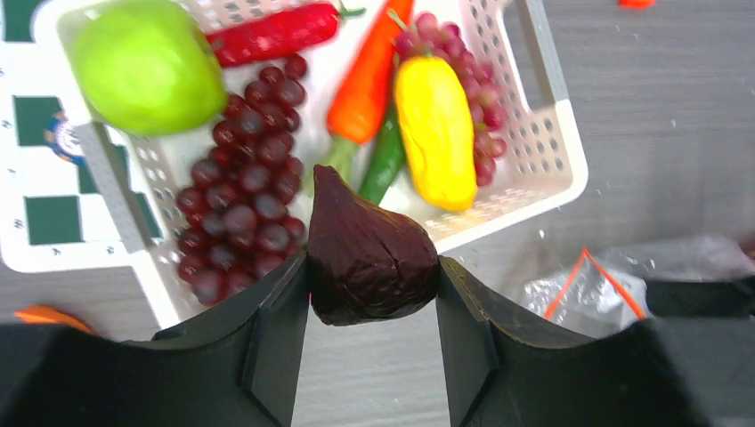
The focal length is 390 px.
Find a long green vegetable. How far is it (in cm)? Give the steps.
Position in the image: (389, 156)
Edges: (374, 151), (406, 162)
Span in pixels = √((406 − 374)² + (162 − 151)²) = 34 px
Actual span ≈ 2.7 cm
Depth = focal length × actual span ÷ span in pixels = 390 × 2.7 ÷ 34 = 31.0 cm
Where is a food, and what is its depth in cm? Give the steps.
Position in the image: (145, 67)
Edges: (90, 104), (203, 36)
Span in pixels = √((203 − 90)² + (104 − 36)²) = 132 px
Actual span ≈ 7.3 cm
Depth = focal length × actual span ÷ span in pixels = 390 × 7.3 ÷ 132 = 21.6 cm
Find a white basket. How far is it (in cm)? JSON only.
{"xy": [541, 178], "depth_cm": 30.0}
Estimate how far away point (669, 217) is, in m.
0.381
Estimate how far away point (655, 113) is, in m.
0.369
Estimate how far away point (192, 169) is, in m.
0.252
